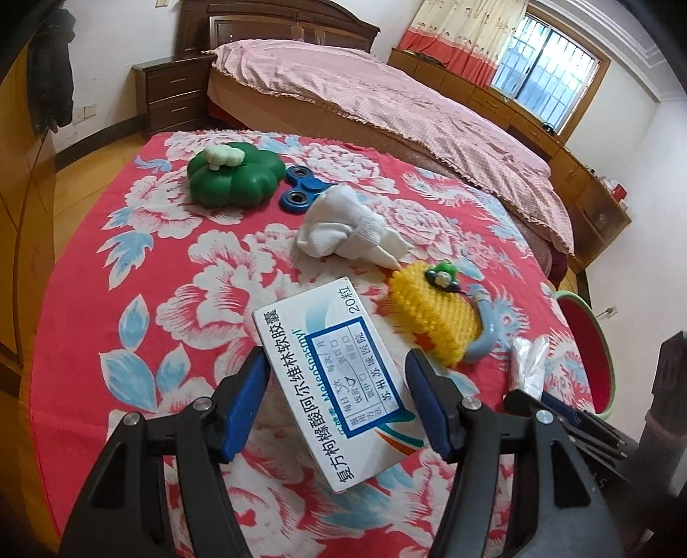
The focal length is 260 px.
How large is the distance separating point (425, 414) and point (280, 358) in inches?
2.49

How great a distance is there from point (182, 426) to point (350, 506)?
0.343 feet

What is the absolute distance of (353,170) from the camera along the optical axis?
30.0cm

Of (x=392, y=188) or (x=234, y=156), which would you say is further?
(x=392, y=188)

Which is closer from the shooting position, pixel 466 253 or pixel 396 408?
pixel 396 408

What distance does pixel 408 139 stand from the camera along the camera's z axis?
71.9 centimetres

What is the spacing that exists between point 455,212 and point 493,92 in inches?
129.32

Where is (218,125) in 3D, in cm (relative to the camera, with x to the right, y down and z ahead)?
(-72.7, -94.1, 124.3)

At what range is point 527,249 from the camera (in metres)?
0.330

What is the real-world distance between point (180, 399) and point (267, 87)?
121.9 cm

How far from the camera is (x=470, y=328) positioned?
181mm

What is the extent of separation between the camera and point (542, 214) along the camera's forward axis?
1.962 ft

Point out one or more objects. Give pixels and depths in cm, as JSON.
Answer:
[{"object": "green clover toy", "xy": [234, 178], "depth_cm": 19.4}, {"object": "white sock", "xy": [343, 227], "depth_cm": 17.8}, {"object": "yellow brush", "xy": [429, 317], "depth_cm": 17.2}, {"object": "bag", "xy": [528, 360], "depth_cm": 16.5}, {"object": "blue spinner", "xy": [300, 189], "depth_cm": 23.7}]

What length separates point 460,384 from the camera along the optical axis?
0.551 ft

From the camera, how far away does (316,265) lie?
0.646 ft

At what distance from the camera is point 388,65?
95.87 inches

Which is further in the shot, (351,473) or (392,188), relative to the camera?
(392,188)

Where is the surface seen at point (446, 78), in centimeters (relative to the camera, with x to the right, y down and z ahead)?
(121.5, -235.7, 216.3)
